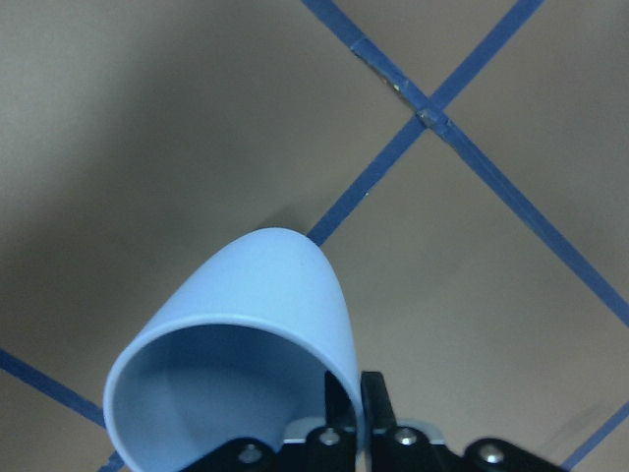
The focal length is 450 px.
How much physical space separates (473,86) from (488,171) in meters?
0.045

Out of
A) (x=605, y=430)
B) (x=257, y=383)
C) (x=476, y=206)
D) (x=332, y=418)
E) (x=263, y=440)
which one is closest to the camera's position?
(x=332, y=418)

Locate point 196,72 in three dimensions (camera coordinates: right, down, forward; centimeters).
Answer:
(-5.7, -7.6, 21.1)

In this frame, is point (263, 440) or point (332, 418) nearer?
point (332, 418)

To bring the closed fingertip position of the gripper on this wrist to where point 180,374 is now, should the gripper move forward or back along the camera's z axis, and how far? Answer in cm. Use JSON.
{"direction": "forward", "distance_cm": 2.3}

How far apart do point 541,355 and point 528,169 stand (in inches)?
4.63

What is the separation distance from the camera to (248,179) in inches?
8.96

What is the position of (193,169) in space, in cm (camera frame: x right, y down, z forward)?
(-6.2, -3.2, 22.3)

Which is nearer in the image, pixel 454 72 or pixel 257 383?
pixel 257 383

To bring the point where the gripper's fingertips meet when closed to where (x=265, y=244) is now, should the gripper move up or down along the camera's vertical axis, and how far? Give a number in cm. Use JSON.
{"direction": "up", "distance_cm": 5.5}

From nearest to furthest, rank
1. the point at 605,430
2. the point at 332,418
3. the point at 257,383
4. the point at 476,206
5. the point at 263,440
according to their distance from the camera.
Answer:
the point at 332,418 < the point at 263,440 < the point at 257,383 < the point at 476,206 < the point at 605,430

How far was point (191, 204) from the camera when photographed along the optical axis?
0.227 m

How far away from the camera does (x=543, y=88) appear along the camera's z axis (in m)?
0.234

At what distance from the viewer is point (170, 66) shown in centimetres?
20.9

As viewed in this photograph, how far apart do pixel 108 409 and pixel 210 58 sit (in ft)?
0.502

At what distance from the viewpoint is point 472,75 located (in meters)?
0.228

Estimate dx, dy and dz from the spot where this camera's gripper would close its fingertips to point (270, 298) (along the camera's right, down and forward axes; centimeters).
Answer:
(-2.7, -3.8, -1.6)

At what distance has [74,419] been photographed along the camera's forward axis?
0.823ft

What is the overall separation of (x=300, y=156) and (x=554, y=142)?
5.40 inches

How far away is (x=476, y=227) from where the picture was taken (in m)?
0.251

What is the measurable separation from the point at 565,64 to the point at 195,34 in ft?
0.606

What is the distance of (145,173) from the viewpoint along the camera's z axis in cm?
22.0

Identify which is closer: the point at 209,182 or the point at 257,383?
the point at 257,383

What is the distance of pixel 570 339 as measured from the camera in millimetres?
280

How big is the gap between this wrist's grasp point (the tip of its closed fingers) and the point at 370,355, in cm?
10.6

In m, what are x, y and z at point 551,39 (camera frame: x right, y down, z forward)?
(0.117, -0.098, 0.228)

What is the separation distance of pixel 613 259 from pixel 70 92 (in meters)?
0.305
